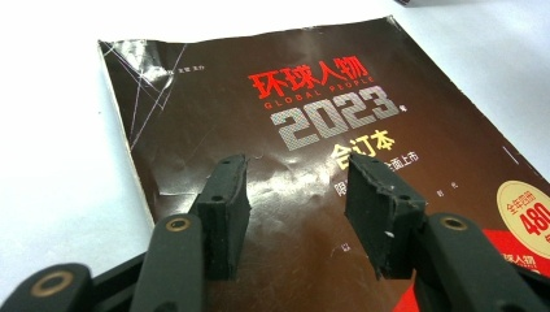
distance from camera to the dark magazine at 311,98? Give it in cm. Number only.
15.5
distance from camera to point 238,137? Give it in cm. Number only.
13.2
distance from camera to point 470,115? Give it in cm. Number only.
18.4
